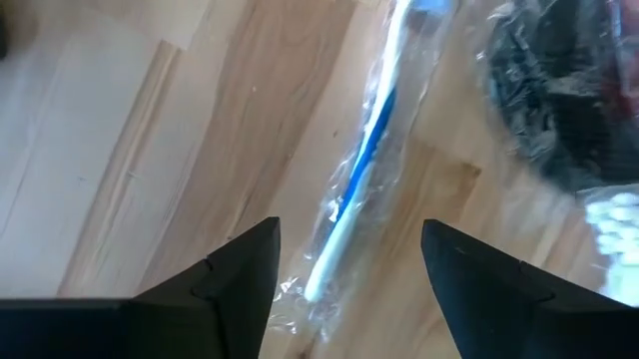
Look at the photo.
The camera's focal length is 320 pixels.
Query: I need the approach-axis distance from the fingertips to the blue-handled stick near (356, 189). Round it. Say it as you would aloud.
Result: three centimetres
